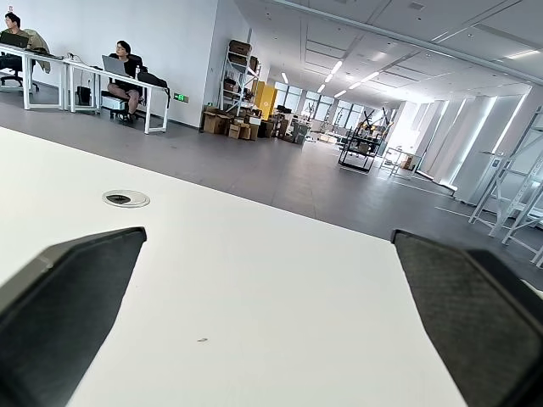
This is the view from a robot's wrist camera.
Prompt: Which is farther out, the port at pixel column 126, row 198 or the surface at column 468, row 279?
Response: Probably the port at pixel column 126, row 198.

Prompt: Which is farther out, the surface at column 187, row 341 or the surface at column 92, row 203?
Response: Probably the surface at column 92, row 203.

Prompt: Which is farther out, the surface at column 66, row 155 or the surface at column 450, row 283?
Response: Probably the surface at column 66, row 155.

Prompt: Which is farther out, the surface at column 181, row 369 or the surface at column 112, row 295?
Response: Probably the surface at column 181, row 369.

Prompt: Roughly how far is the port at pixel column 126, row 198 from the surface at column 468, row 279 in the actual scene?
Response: About 0.396 m.

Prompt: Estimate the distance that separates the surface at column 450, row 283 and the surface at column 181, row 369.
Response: approx 0.165 m

